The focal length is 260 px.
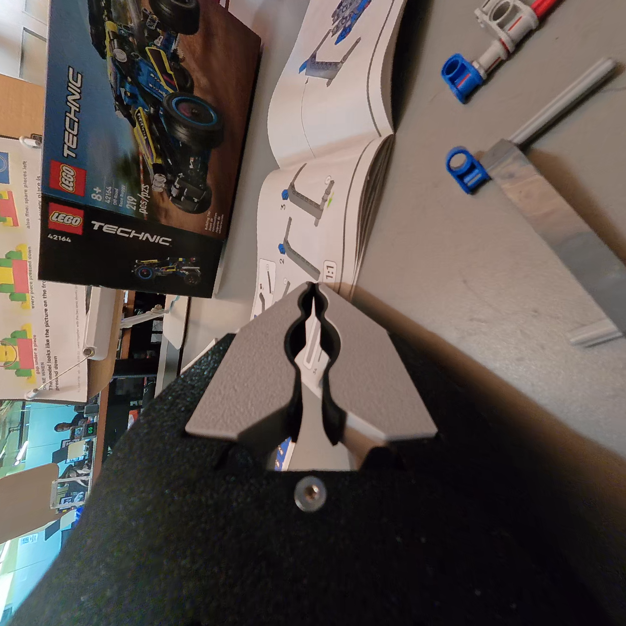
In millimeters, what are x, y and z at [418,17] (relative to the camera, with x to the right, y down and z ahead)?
(47, -132, 118)

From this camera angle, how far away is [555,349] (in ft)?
0.24

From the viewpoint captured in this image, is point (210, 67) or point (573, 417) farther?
point (210, 67)

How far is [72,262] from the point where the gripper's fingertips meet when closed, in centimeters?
21.4

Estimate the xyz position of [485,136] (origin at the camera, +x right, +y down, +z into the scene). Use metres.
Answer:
(0.060, -0.062, 0.092)

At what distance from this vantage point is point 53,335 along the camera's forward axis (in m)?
0.30

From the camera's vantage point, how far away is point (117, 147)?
0.693ft

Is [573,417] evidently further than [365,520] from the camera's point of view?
Yes

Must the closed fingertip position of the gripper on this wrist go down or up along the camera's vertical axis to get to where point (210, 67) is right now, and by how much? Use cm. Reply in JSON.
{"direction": "up", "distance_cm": 20.1}

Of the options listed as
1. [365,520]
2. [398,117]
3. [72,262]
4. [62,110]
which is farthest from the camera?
[72,262]

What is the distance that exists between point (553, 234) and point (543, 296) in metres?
0.02

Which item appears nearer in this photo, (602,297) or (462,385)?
(602,297)

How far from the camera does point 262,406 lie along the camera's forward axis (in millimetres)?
71

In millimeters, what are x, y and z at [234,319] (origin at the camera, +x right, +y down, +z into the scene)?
(-75, 6, 253)

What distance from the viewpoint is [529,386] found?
7.7cm

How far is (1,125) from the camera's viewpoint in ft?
0.88

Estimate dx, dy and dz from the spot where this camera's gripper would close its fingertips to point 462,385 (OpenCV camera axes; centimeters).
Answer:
(5.2, 3.9, -6.2)

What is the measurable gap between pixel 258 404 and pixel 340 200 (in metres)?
0.10

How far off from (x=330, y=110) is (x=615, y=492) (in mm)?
179

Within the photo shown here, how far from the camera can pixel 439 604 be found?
0.04 metres

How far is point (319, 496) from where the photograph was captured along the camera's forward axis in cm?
5.2

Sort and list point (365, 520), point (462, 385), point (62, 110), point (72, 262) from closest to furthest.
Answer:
point (365, 520), point (462, 385), point (62, 110), point (72, 262)

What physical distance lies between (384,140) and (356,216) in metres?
0.04

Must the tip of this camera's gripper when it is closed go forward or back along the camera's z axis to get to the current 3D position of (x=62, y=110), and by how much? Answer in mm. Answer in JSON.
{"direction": "forward", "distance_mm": 37}

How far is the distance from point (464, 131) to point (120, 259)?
0.27 metres

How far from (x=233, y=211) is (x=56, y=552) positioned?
5816 millimetres

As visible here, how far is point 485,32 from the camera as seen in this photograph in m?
0.10
